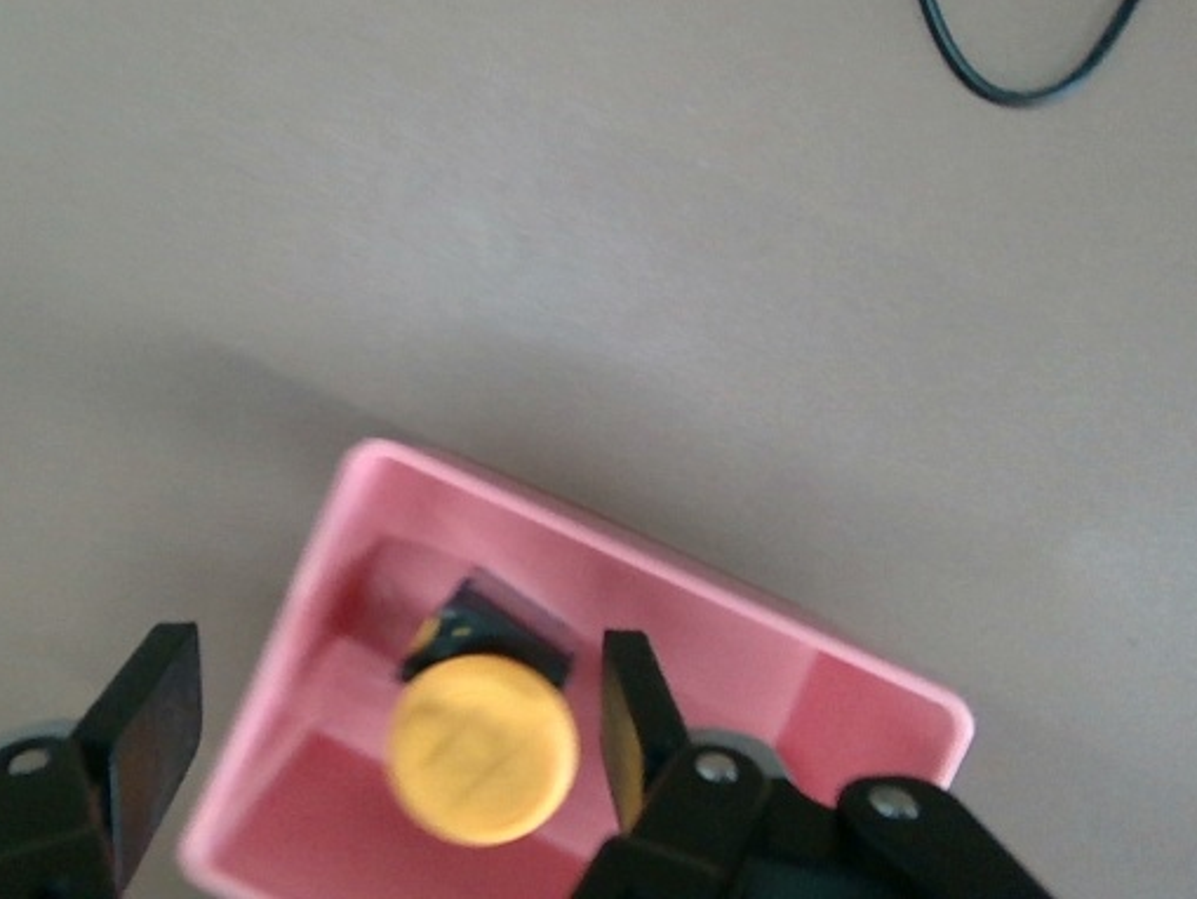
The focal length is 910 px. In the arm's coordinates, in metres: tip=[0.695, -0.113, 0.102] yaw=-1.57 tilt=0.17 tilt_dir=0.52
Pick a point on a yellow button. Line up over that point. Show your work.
Yellow button: at (483, 740)
Where the gripper would land: (456, 552)
Gap right in the picture ≈ 0.012 m
Gap up in the picture ≈ -0.023 m
Picture right, in the arm's axes = (cos(yaw), sin(yaw)) = (cos(-1.57), sin(-1.57)) = (0.001, -1.000)
Picture up, in the arm's axes = (-sin(yaw), cos(yaw)) = (1.000, 0.001)
Move = gap right * picture right + gap up * picture up = 0.012 * (0.001, -1.000) + (-0.023) * (1.000, 0.001) = (-0.023, -0.012) m
New position = tip + move = (0.695, -0.113) + (-0.023, -0.012) = (0.672, -0.125) m
Distance to move = sqrt((-0.023)^2 + (-0.012)^2) = 0.026 m
Lined up before the move (within 0.02 m)? 0.026 >= 0.02, so no
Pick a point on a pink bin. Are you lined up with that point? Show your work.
Pink bin: at (720, 598)
Where the gripper would land: (456, 552)
Gap right in the picture ≈ 0.063 m
Gap up in the picture ≈ 0.003 m
Picture right, in the arm's axes = (cos(yaw), sin(yaw)) = (cos(-1.57), sin(-1.57)) = (0.001, -1.000)
Picture up, in the arm's axes = (-sin(yaw), cos(yaw)) = (1.000, 0.001)
Move = gap right * picture right + gap up * picture up = 0.063 * (0.001, -1.000) + 0.003 * (1.000, 0.001) = (0.003, -0.063) m
New position = tip + move = (0.695, -0.113) + (0.003, -0.063) = (0.698, -0.176) m
Distance to move = sqrt(0.003^2 + (-0.063)^2) = 0.063 m
Lined up (within 0.02 m)? 0.063 >= 0.02, so no
